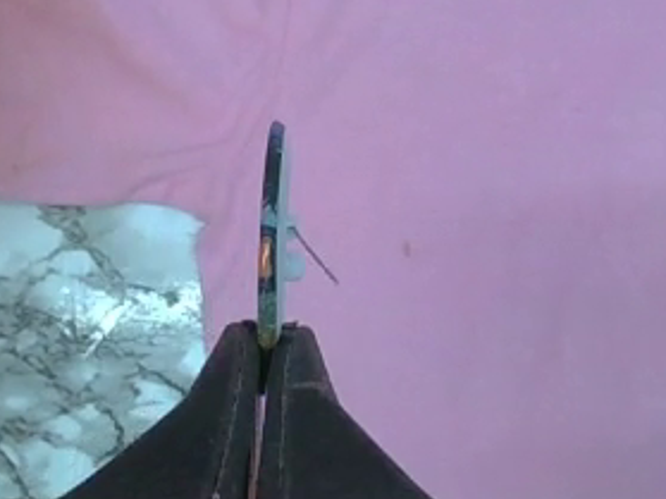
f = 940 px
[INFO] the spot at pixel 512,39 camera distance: 34.8cm
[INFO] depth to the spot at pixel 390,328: 34.8cm
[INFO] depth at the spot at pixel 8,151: 36.0cm
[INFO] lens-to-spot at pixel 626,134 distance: 34.3cm
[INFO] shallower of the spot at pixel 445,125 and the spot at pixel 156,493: The spot at pixel 156,493
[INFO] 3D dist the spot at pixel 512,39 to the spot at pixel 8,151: 19.7cm
